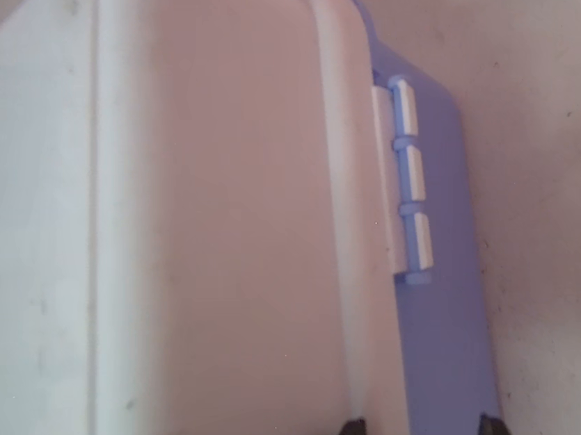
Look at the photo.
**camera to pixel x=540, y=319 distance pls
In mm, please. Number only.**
147

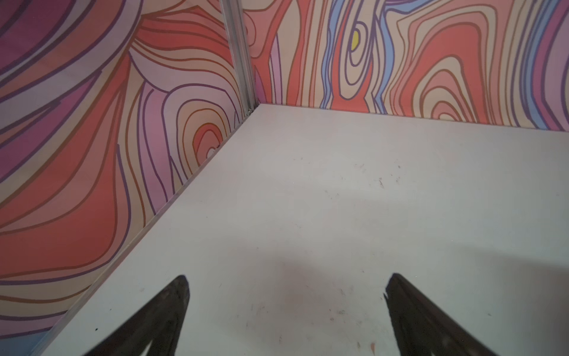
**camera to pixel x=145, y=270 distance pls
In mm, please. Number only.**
245

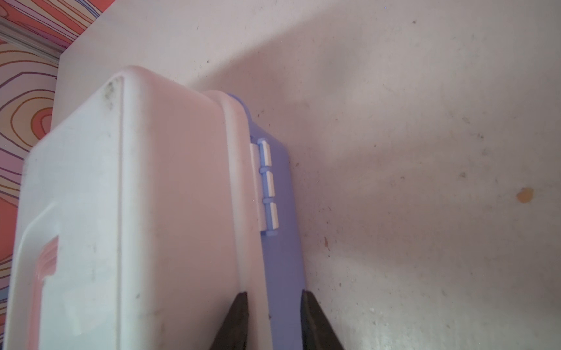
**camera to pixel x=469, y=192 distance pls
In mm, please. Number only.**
130

